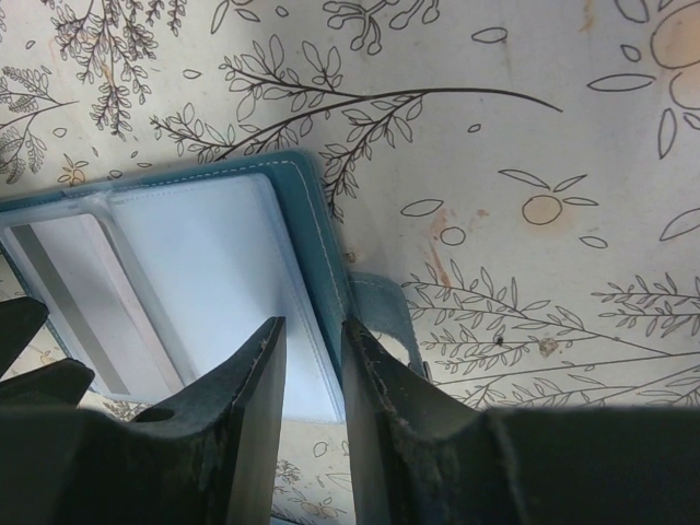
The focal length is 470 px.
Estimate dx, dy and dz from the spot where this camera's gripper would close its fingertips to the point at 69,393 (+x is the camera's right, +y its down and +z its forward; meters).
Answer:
(-0.083, 0.024, 0.003)

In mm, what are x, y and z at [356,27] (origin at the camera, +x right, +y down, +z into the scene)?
(1, -54, 108)

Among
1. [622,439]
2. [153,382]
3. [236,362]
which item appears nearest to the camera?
[622,439]

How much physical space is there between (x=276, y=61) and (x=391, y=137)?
3.5 cm

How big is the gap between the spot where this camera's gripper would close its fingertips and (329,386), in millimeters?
26

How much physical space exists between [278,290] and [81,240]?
0.079 metres

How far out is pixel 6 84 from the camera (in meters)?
0.150

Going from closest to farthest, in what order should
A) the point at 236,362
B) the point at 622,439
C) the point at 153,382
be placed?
the point at 622,439, the point at 236,362, the point at 153,382

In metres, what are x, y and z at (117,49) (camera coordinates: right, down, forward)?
(-0.066, -0.061, 0.130)

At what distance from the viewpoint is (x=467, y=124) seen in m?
0.112

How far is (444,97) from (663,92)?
4.2 centimetres

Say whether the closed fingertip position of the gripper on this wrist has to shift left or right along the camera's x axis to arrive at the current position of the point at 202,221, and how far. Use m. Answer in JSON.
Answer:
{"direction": "left", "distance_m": 0.033}

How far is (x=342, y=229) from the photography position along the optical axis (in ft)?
0.451

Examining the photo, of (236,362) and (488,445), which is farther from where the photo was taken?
(236,362)

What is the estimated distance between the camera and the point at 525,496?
30 mm

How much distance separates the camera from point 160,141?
14.2cm

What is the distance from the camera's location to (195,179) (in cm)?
13.7

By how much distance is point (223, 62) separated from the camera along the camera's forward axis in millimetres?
122

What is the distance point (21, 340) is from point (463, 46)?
201mm

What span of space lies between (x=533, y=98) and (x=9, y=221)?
0.185 m

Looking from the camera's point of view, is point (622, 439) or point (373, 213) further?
point (373, 213)

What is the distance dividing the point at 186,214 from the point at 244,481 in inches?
3.70

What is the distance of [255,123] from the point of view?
0.422 feet

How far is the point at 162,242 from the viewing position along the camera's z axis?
15.1cm

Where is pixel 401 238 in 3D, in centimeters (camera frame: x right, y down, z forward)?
(1.4, -0.7, 13.3)

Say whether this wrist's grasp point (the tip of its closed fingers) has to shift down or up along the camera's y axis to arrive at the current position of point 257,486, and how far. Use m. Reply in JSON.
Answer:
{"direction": "down", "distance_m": 0.021}
